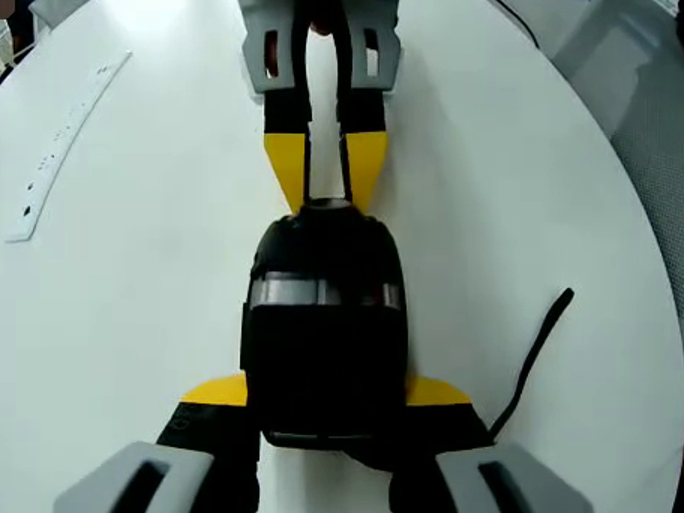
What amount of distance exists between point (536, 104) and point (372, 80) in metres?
0.22

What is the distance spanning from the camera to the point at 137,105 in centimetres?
24.3

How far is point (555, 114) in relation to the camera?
244 millimetres

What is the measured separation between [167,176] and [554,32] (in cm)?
53.3

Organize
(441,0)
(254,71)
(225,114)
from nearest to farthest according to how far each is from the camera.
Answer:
(254,71) → (225,114) → (441,0)

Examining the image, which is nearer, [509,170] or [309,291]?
[309,291]

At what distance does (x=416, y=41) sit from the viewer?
0.29 m

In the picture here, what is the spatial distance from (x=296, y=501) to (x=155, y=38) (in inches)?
21.18

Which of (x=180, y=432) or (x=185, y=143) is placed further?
(x=185, y=143)

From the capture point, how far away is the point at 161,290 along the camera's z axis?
165 millimetres

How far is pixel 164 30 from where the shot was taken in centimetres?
32.8

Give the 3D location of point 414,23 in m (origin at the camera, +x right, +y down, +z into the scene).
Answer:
(0.094, -0.293, 0.313)

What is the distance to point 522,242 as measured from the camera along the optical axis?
0.599ft

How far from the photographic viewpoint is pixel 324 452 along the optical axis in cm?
13.3

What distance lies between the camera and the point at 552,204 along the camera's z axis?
0.20 meters

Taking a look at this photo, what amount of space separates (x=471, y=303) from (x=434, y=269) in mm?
29

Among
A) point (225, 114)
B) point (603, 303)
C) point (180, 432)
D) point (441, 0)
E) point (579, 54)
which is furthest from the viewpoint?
point (441, 0)

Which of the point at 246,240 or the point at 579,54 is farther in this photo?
the point at 579,54

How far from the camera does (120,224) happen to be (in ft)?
0.60

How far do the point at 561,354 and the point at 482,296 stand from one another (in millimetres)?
67

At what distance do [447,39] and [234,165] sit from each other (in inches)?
11.51

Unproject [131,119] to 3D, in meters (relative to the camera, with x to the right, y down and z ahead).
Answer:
(-0.203, -0.128, 0.234)

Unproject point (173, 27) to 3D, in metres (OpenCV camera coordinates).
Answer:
(-0.254, -0.337, 0.330)
